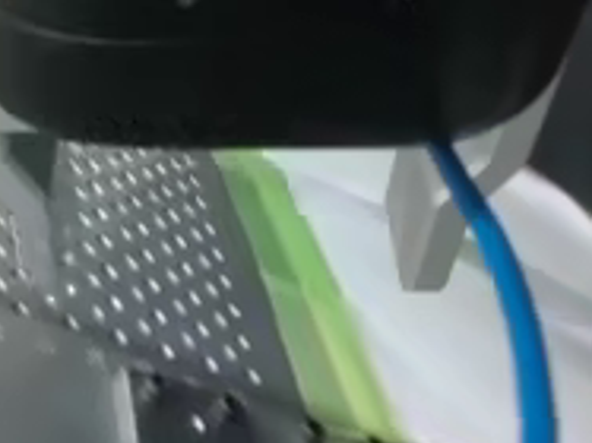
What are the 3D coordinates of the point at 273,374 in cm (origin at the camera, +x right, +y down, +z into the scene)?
(-0.9, 6.3, 39.7)

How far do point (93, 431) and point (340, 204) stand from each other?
29.4 centimetres

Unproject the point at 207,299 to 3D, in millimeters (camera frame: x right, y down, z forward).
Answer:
(-38, 34, 415)

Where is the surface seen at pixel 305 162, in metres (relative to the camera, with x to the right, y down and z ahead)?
(0.006, -0.036, 0.603)

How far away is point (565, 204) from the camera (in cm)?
87.3

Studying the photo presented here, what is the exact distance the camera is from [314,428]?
379mm

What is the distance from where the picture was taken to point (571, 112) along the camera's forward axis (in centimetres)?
88.5

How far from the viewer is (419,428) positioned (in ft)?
1.403

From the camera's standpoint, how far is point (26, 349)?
0.325 meters

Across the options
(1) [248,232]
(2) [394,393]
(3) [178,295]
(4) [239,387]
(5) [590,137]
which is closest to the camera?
(4) [239,387]

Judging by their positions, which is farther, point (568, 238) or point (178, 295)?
point (568, 238)

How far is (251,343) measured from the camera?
40.7cm

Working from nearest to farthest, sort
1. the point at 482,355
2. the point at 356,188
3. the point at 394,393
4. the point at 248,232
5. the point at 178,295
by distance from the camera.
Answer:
1. the point at 178,295
2. the point at 394,393
3. the point at 248,232
4. the point at 482,355
5. the point at 356,188

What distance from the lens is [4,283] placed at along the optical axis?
346 millimetres

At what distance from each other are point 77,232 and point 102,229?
1.6 centimetres

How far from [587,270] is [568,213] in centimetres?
10.9

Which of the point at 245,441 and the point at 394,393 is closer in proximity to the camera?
the point at 245,441

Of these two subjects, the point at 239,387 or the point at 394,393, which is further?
the point at 394,393

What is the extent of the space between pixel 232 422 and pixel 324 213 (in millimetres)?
221

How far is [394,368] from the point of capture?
0.457 m

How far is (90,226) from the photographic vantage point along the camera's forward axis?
0.409 meters

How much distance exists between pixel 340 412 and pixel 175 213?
0.125 meters

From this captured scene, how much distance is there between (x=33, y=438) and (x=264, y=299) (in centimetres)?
16.6
